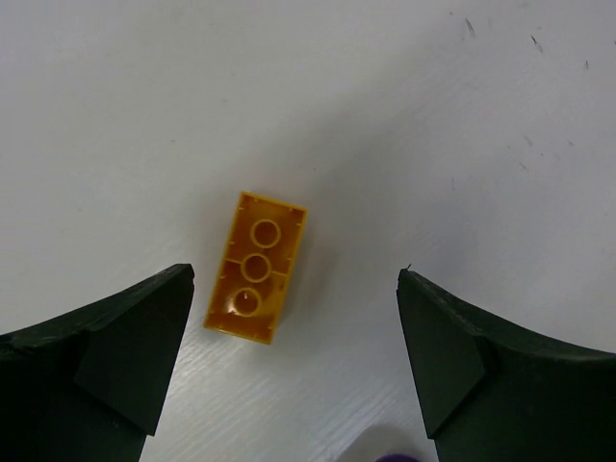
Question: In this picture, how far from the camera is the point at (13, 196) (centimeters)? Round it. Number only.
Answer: 19

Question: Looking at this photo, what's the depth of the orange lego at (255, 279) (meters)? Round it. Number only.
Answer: 0.17

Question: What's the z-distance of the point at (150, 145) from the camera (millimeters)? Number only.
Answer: 190

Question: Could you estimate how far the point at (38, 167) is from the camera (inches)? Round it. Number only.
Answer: 7

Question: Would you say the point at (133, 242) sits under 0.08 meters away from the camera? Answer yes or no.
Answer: No.

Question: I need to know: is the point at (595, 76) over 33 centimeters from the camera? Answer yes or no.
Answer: No.

